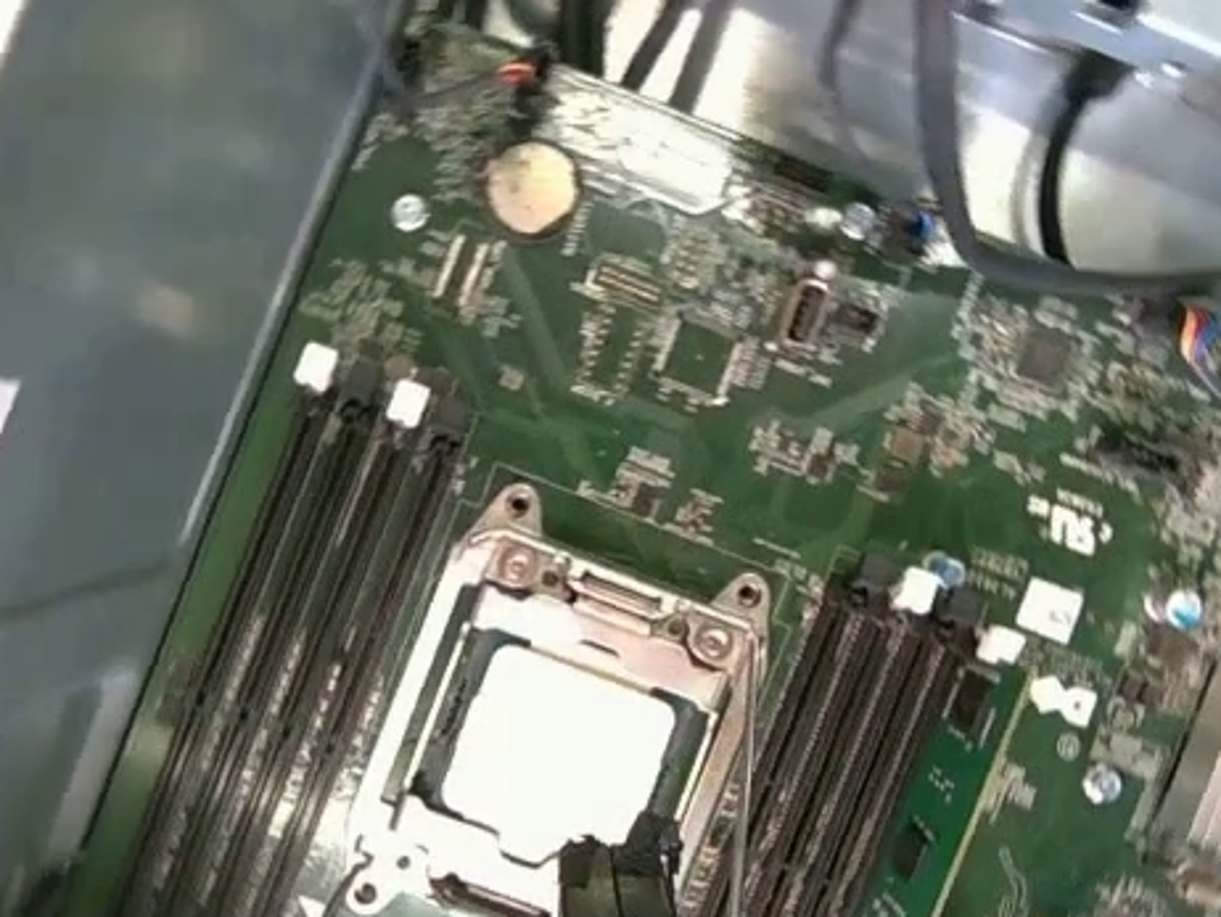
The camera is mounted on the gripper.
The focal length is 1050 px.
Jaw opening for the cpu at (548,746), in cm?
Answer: About 4.4 centimeters
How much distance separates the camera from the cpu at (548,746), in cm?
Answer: About 23.0 centimeters
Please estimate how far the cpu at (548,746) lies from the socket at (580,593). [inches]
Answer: About 1.3 inches
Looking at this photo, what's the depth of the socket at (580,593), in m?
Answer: About 0.232 meters
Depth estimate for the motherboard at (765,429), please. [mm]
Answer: About 239 millimeters
